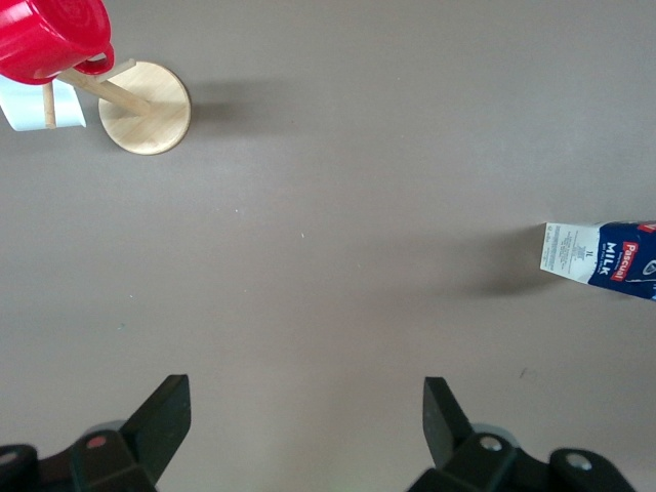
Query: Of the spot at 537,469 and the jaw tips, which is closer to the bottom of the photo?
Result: the spot at 537,469
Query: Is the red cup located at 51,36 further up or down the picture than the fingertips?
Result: up
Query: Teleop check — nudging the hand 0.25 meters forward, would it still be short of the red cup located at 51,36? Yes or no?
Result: no
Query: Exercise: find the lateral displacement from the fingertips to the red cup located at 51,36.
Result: left: 181 millimeters
